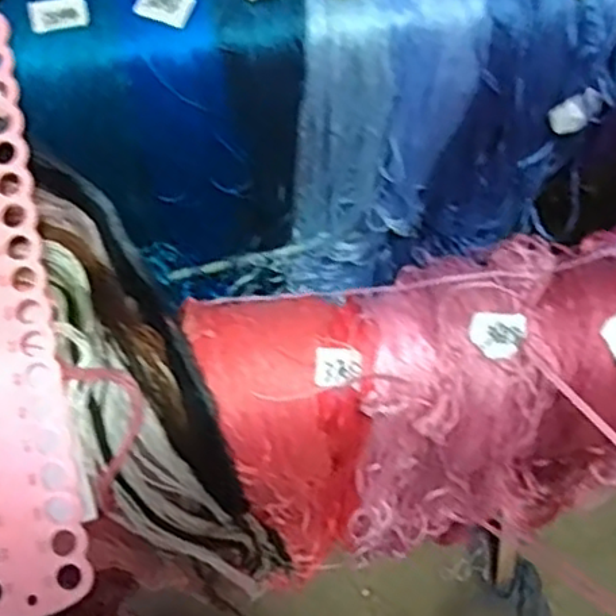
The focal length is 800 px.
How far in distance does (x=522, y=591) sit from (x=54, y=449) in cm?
110.0

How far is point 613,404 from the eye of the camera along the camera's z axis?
14.99 inches

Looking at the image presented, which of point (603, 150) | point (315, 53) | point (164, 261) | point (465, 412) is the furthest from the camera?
point (164, 261)

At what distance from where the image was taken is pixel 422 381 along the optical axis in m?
0.370

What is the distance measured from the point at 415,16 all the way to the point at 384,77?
0.120 ft

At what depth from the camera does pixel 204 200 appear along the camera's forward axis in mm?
530

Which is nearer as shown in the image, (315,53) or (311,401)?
(311,401)

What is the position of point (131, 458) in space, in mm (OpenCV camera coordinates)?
(-82, 70, 375)

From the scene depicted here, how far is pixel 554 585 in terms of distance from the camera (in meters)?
1.300

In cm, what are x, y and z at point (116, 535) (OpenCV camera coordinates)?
(-12.3, 14.7, 51.7)

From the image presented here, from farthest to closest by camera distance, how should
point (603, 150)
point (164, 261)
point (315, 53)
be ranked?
point (164, 261), point (603, 150), point (315, 53)

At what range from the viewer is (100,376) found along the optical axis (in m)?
0.375

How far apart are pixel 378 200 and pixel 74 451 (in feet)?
0.891

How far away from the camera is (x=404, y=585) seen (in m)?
1.300

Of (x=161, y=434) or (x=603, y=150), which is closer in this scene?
(x=161, y=434)

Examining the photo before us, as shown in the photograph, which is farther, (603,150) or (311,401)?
(603,150)

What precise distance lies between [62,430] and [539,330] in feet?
0.754

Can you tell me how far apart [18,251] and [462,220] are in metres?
0.310

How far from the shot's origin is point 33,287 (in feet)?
1.281

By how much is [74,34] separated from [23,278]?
0.128m

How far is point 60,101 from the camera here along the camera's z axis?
420 millimetres

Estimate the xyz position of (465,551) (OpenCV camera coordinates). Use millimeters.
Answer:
(259, 401, 1296)

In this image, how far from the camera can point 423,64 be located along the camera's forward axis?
43.5cm
